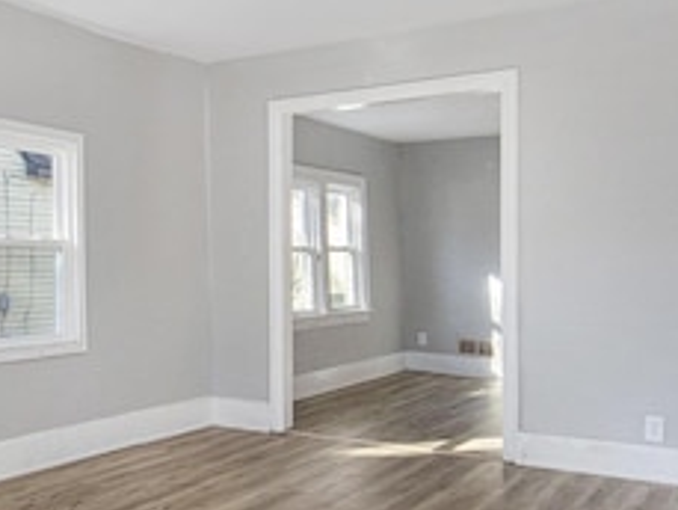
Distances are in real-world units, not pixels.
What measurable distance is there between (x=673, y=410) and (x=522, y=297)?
98 cm

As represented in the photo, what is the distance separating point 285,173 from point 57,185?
70.1 inches

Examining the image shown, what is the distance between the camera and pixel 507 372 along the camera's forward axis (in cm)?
572

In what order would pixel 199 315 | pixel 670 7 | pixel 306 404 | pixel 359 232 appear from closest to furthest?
pixel 670 7 < pixel 199 315 < pixel 306 404 < pixel 359 232

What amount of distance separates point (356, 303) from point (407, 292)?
1072 millimetres

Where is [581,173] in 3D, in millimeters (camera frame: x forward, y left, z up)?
(5590, -1318, 455)

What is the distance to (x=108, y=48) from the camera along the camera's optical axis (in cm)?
564

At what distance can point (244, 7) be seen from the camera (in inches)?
205

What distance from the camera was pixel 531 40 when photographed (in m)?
5.70

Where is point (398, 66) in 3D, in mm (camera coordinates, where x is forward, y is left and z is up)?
(6028, -326, 1207)

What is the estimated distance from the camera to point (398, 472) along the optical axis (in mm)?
5296

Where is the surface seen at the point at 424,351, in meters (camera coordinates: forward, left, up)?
(10.17, -0.85, -1.07)

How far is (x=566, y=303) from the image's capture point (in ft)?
18.4

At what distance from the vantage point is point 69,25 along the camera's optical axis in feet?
17.4

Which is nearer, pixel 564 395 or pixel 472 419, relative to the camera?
pixel 564 395

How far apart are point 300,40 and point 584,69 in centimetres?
174

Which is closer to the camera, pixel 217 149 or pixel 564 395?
pixel 564 395

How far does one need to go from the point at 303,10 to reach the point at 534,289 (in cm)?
214

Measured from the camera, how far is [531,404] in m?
5.65

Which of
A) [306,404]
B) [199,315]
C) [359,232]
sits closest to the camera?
[199,315]

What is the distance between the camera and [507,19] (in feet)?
18.9

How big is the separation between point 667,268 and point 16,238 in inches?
143

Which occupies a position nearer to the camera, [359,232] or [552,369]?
[552,369]
